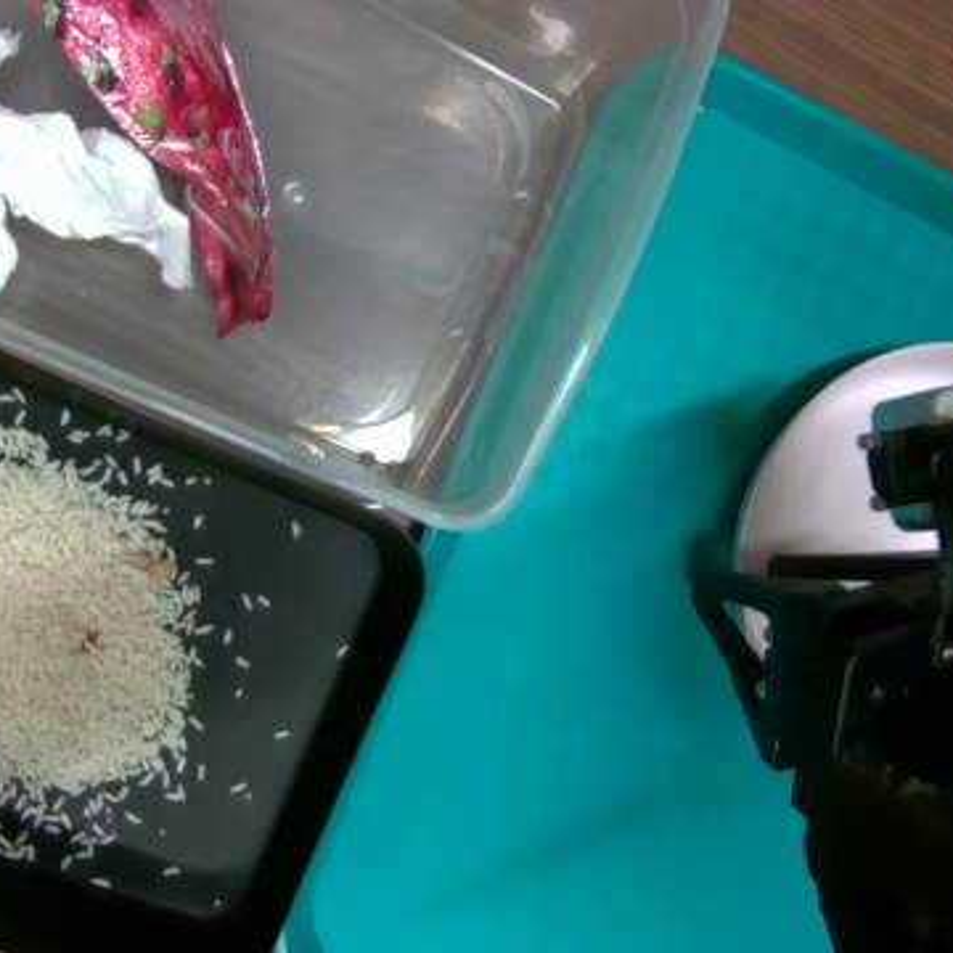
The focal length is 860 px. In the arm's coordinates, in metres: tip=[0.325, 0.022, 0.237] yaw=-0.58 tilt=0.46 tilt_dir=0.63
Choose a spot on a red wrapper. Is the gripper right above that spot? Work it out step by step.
Red wrapper: at (144, 43)
Where the gripper would land: (295, 546)
Error right in the image ≈ -0.051 m
Error up in the image ≈ 0.171 m
Image right, in the arm's axes = (cos(yaw), sin(yaw)) = (cos(-0.58), sin(-0.58)) = (0.836, -0.548)
Image up, in the arm's axes = (-sin(yaw), cos(yaw)) = (0.548, 0.836)
Move = error right × image right + error up × image up = -0.051 × (0.836, -0.548) + 0.171 × (0.548, 0.836) = (0.051, 0.171) m
New position = tip + move = (0.325, 0.022) + (0.051, 0.171) = (0.376, 0.193) m
Distance to move = √(0.051² + 0.171²) = 0.178 m
Lined up (within 0.02 m)? 0.178 ≥ 0.02, so no
